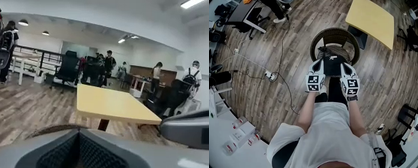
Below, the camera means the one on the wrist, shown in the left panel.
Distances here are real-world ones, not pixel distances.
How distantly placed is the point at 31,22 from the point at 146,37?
4974mm

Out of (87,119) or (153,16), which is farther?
(153,16)

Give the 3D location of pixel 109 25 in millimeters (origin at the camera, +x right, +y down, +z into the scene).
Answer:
(186, -1751, 3161)

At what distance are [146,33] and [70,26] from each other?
127.07 inches

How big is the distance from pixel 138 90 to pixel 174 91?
3467 mm

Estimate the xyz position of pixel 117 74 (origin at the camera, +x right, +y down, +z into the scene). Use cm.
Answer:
(64.1, -47.2, 538.2)

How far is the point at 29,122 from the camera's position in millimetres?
1270

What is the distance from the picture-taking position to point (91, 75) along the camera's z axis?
9.245 feet

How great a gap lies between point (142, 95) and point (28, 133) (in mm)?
4403

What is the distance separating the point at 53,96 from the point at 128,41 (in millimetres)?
4146

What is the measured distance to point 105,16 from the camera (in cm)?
308.9

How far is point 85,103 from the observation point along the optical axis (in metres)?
0.72

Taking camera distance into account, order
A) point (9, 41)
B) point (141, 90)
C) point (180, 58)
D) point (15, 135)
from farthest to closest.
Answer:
point (141, 90)
point (180, 58)
point (9, 41)
point (15, 135)

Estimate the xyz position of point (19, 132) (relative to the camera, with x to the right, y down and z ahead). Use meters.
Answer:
(-0.947, 0.593, 1.032)

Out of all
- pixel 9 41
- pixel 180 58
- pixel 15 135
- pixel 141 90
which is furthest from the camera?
pixel 141 90

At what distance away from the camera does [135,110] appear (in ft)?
2.81

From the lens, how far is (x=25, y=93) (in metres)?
2.01

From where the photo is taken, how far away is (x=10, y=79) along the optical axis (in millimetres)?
2347

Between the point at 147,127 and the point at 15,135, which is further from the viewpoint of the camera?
the point at 147,127

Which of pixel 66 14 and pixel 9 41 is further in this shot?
pixel 66 14

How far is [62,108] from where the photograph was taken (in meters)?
2.00

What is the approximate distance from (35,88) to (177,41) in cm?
478.1

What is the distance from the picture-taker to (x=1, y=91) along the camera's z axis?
5.425ft
